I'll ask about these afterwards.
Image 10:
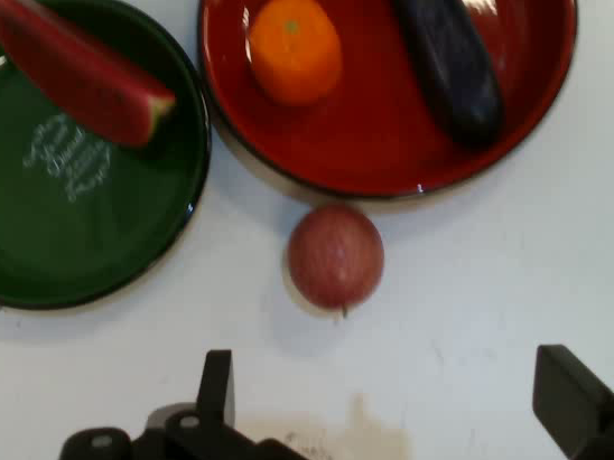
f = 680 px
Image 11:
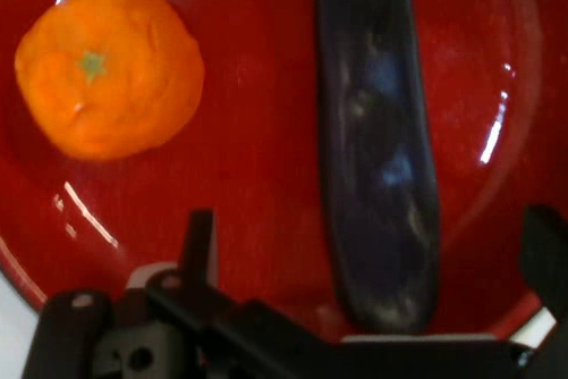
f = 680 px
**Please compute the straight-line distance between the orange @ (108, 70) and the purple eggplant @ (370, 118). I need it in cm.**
8.9 centimetres

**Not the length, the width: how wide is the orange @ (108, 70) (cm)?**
6.3 centimetres

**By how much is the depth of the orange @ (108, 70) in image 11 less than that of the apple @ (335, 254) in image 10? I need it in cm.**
18.4 centimetres

